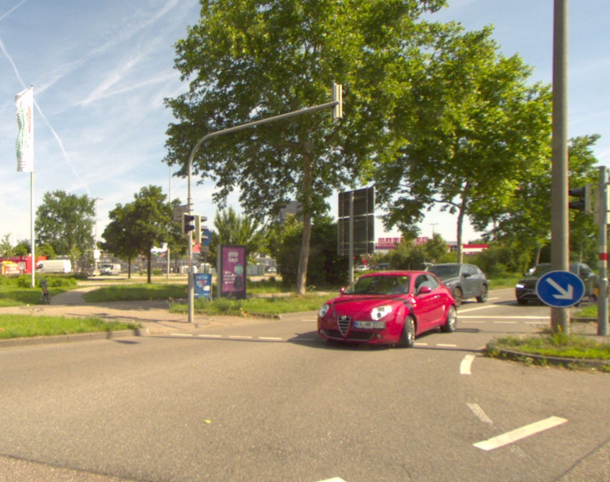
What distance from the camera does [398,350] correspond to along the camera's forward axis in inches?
353

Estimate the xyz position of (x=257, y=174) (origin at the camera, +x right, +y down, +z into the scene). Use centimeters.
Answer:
(-213, -274, 1815)

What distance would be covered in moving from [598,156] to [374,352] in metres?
37.2

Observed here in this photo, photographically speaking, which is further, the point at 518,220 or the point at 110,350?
the point at 518,220

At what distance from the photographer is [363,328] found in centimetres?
847

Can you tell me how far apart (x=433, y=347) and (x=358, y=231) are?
1142 centimetres

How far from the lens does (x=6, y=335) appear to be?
779 centimetres

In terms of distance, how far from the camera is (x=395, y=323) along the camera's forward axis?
8393 millimetres

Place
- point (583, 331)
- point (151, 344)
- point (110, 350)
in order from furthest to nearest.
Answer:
point (583, 331)
point (151, 344)
point (110, 350)

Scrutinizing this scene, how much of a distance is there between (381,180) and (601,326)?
20.0 metres

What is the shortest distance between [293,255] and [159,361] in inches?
886

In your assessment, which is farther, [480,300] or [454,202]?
[454,202]

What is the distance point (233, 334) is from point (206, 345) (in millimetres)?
1710

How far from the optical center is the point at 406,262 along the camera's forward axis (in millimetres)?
42268

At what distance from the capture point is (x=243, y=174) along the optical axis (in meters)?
19.6

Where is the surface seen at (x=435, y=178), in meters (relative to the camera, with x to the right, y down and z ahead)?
(6.77, -3.38, 26.96)

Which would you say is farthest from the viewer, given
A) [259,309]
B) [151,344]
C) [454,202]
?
[454,202]

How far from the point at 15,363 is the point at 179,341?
368cm

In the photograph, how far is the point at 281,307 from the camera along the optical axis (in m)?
14.6

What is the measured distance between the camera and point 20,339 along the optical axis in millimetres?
7666

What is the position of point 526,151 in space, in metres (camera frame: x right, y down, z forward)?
(10.51, -4.36, 25.50)

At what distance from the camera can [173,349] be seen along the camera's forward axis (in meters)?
8.35

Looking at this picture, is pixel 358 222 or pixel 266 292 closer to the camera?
pixel 358 222
